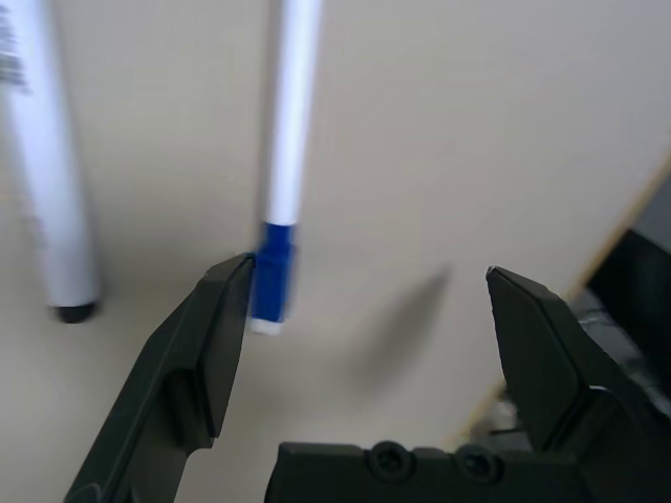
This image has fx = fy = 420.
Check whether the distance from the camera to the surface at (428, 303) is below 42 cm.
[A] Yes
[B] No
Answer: [A]
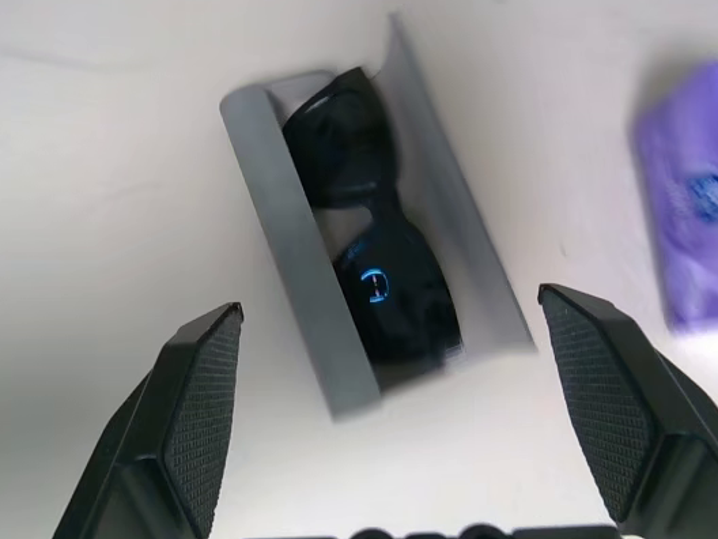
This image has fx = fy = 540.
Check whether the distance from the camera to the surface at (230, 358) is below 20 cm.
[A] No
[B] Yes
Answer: [B]
